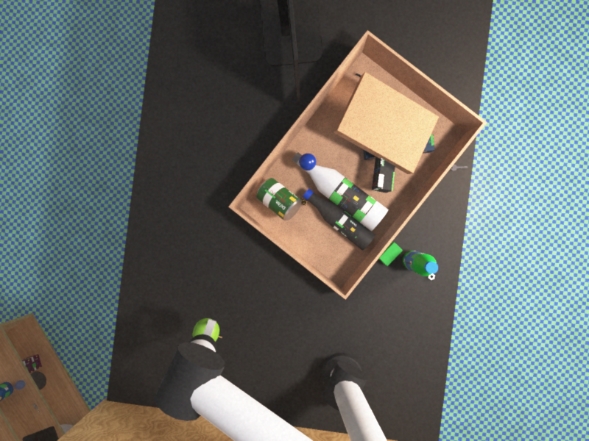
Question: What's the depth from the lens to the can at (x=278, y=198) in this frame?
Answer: 107.2cm

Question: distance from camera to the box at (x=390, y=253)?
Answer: 114.5cm

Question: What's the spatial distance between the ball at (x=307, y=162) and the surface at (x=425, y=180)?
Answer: 36.4cm

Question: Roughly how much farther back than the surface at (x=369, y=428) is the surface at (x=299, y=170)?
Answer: 36.4cm

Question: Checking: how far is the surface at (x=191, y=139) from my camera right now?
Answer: 120.0cm

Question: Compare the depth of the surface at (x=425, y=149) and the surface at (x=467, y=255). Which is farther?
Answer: The surface at (x=467, y=255)

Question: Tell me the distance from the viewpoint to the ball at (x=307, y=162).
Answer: 108.2cm

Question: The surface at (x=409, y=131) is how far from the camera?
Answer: 107.4cm

